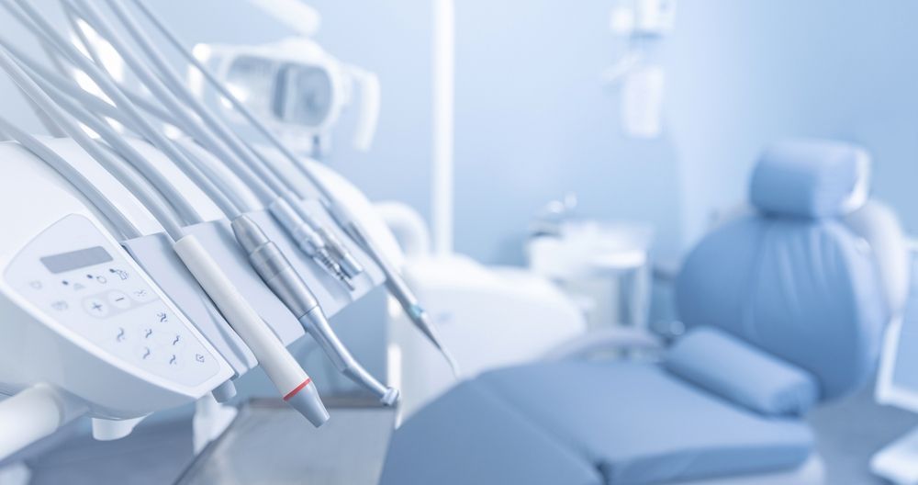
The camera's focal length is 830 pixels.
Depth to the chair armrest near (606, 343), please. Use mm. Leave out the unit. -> 1965
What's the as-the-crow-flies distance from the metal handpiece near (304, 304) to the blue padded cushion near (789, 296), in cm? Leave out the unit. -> 145.6
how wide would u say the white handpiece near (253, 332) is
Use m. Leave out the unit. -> 0.020
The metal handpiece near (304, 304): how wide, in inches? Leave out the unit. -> 0.9
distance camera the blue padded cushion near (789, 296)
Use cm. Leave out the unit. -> 183.9
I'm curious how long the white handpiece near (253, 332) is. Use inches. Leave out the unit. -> 6.8
